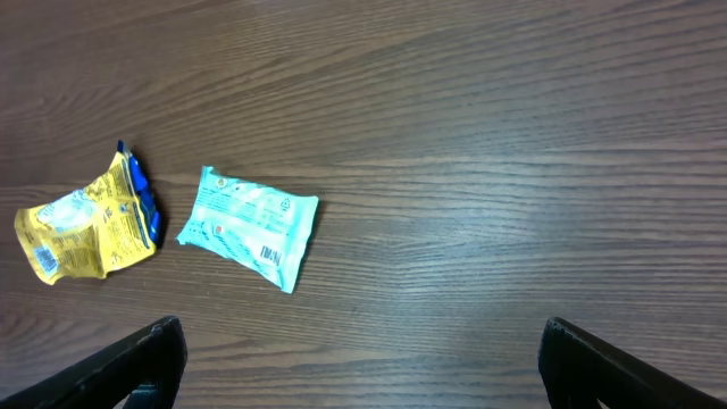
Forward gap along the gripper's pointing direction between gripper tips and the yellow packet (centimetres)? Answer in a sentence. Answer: The approach depth from the fingertips to the yellow packet is about 27.8 centimeters.
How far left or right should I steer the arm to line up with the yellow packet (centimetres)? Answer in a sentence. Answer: The side-to-side move that centers the gripper on the yellow packet is 30.3 centimeters left.
